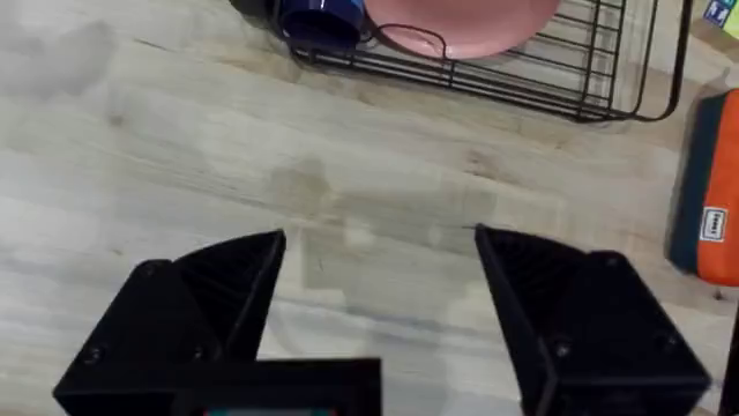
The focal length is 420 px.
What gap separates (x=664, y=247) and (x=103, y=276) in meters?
0.616

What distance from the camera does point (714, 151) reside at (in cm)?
47.3

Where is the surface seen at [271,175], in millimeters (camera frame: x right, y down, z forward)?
(-107, -28, 442)

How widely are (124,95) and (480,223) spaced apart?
1.296 feet

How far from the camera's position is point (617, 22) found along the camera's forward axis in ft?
1.615

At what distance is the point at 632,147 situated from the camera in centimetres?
49.2

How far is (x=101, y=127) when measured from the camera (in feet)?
1.389

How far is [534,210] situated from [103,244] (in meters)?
0.455

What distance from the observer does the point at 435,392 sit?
459 millimetres

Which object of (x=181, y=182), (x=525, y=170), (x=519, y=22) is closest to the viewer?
(x=519, y=22)

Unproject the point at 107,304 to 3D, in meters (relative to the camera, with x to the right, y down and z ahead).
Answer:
(-0.267, 0.103, 0.423)

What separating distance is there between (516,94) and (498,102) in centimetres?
2.4

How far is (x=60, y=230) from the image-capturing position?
0.417 m

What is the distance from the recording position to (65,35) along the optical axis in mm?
421

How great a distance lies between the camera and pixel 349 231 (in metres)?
0.450

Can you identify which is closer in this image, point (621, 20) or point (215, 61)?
point (215, 61)

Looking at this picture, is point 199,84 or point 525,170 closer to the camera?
point 199,84
